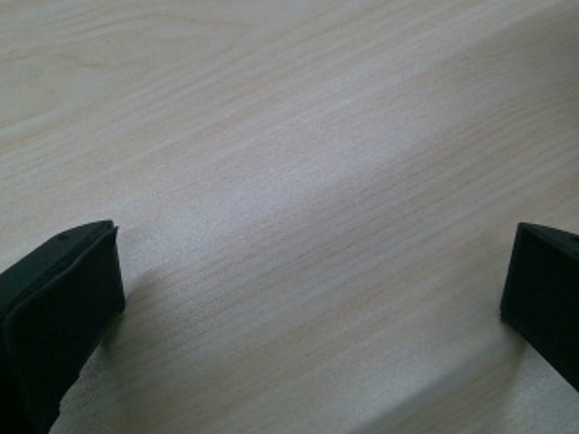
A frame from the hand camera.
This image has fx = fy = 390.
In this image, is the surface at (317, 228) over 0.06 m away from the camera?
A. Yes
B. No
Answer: A
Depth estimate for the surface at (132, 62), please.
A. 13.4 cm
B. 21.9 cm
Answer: A
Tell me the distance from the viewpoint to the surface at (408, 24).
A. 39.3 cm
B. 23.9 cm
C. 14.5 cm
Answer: C
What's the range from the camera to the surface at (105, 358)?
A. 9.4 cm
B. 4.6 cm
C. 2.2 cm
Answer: A
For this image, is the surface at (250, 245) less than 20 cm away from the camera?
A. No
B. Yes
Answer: B
